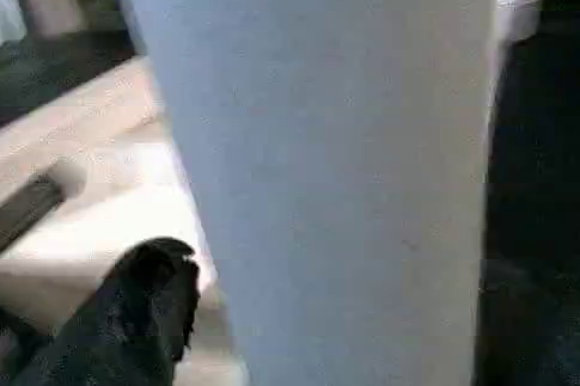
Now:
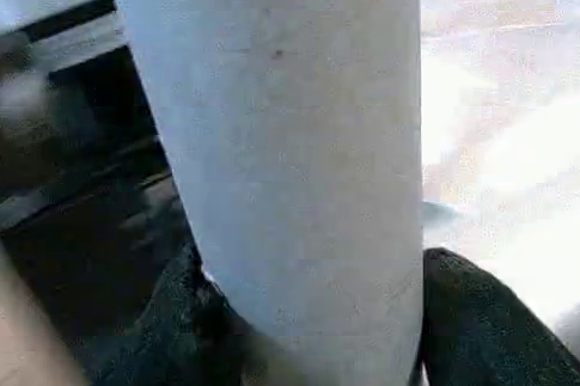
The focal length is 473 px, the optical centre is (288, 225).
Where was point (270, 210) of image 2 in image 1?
out of view
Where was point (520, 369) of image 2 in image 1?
on the gripper
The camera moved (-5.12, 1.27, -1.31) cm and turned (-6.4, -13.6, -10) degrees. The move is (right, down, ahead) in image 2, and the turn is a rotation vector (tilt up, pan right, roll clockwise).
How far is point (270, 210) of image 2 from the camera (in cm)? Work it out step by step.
Same point in image 1: out of view, so can't triangulate
Estimated depth ~ 6.6 cm
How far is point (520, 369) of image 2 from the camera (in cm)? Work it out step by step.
Same point in image 1: it moves with the camera, so can't triangulate
Estimated depth ~ 6.7 cm
